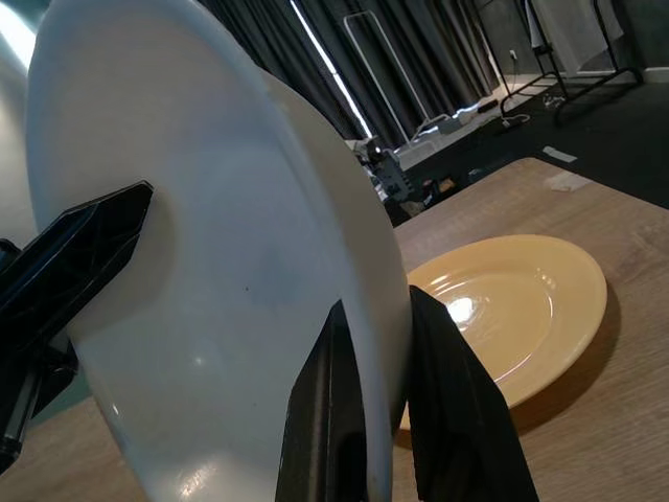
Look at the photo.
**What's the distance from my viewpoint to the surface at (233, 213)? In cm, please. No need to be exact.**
13 centimeters

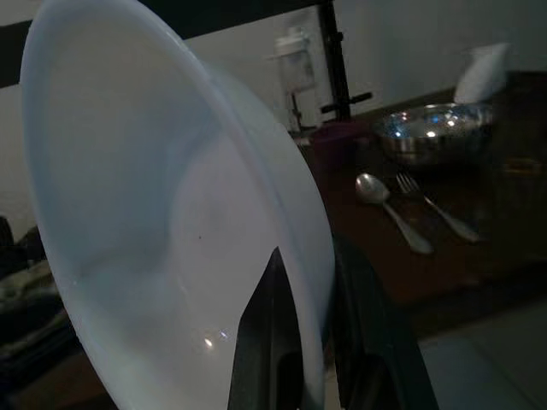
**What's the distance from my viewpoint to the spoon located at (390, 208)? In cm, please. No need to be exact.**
44 centimeters

